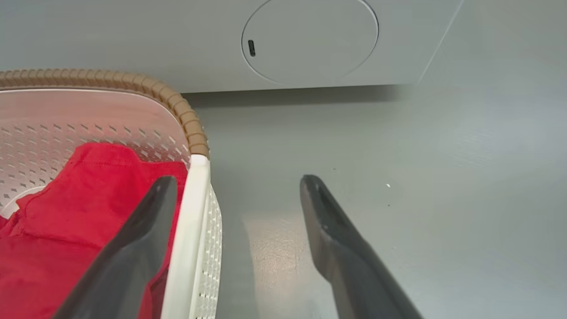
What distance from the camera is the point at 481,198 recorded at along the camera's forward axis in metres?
0.307

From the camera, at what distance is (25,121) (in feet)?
0.738

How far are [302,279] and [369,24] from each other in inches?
8.53

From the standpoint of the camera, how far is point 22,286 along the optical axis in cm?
16.0

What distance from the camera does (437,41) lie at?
0.277 m

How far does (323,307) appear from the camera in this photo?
26.6 centimetres

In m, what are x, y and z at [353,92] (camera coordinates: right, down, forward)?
(0.077, -0.074, 0.367)

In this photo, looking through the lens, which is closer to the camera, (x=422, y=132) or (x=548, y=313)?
(x=548, y=313)

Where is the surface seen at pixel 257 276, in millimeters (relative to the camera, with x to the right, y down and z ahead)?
(-24, 106, 277)

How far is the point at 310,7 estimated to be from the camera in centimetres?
23.7

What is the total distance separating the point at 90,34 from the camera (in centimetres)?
24.4

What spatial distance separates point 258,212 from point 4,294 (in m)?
0.203

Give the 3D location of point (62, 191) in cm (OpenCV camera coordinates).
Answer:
(-15.5, 2.2, 20.2)

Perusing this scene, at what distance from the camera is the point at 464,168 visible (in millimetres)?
322

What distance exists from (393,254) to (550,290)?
4.95 inches

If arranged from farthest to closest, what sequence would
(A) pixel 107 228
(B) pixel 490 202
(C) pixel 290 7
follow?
(B) pixel 490 202 > (C) pixel 290 7 > (A) pixel 107 228

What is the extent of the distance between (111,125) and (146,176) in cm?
4.8

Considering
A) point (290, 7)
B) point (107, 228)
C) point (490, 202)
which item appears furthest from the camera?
point (490, 202)

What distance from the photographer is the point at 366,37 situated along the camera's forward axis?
264mm

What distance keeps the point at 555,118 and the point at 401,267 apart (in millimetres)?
229

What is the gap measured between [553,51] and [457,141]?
0.569 ft

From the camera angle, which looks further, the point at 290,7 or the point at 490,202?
the point at 490,202
